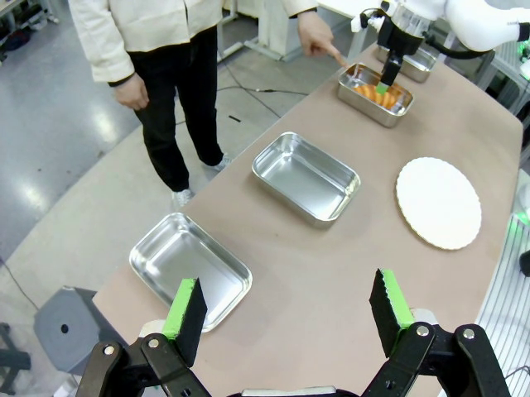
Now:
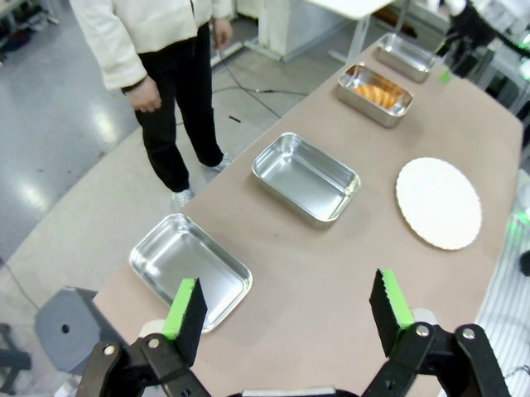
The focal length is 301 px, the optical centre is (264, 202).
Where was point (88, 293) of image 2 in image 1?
[87, 293]
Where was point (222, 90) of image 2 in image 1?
[222, 89]
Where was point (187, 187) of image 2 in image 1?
[187, 186]
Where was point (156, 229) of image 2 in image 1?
[156, 229]
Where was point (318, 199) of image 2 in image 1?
[318, 199]
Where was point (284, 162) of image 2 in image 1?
[284, 162]
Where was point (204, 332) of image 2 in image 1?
[204, 331]
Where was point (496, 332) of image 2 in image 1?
[496, 332]
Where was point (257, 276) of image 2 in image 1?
[257, 276]
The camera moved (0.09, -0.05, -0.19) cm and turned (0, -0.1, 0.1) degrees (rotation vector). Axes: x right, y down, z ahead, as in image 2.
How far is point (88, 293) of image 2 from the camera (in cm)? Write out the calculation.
Same point in image 1: (87, 293)
Lens distortion: too large to triangulate
Estimated depth ≈ 98.0 cm
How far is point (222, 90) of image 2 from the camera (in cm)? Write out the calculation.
Same point in image 1: (222, 89)
Lens distortion: too large to triangulate
Estimated depth ≈ 199.1 cm
